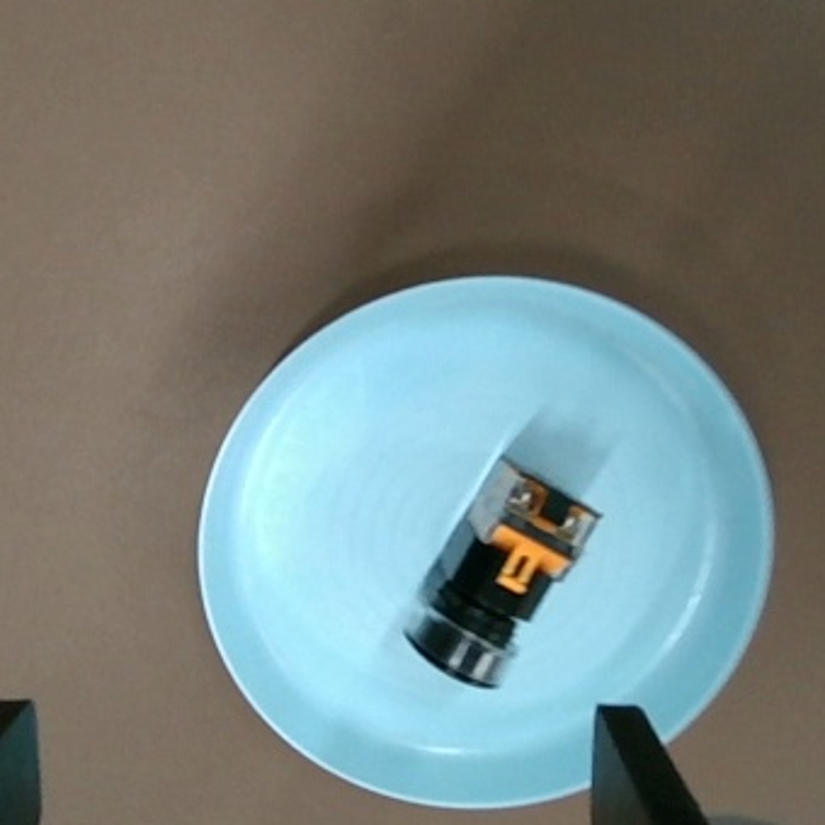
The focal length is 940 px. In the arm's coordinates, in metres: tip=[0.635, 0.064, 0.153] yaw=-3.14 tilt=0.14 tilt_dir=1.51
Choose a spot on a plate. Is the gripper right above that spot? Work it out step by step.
Plate: at (321, 537)
Where the gripper would land: (348, 489)
Error right in the image ~ -0.009 m
Error up in the image ~ -0.016 m
Image right, in the arm's axes = (cos(yaw), sin(yaw)) = (cos(-3.14), sin(-3.14)) = (-1.000, -0.002)
Image up, in the arm's axes = (-sin(yaw), cos(yaw)) = (0.002, -1.000)
Move = error right * image right + error up * image up = -0.009 * (-1.000, -0.002) + (-0.016) * (0.002, -1.000) = (0.009, 0.016) m
New position = tip + move = (0.635, 0.064) + (0.009, 0.016) = (0.644, 0.080) m
Length of the move = sqrt(0.009**2 + 0.016**2) = 0.018 m
Lined up (within 0.02 m)? 0.018 < 0.02, so yes
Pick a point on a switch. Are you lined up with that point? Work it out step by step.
Switch: at (510, 581)
Where the gripper would land: (348, 489)
Error right in the image ~ 0.050 m
Error up in the image ~ -0.019 m
Image right, in the arm's axes = (cos(yaw), sin(yaw)) = (cos(-3.14), sin(-3.14)) = (-1.000, -0.002)
Image up, in the arm's axes = (-sin(yaw), cos(yaw)) = (0.002, -1.000)
Move = error right * image right + error up * image up = 0.050 * (-1.000, -0.002) + (-0.019) * (0.002, -1.000) = (-0.050, 0.019) m
New position = tip + move = (0.635, 0.064) + (-0.050, 0.019) = (0.585, 0.083) m
Length of the move = sqrt((-0.050)**2 + 0.019**2) = 0.053 m
Lined up (within 0.02 m)? 0.053 >= 0.02, so no
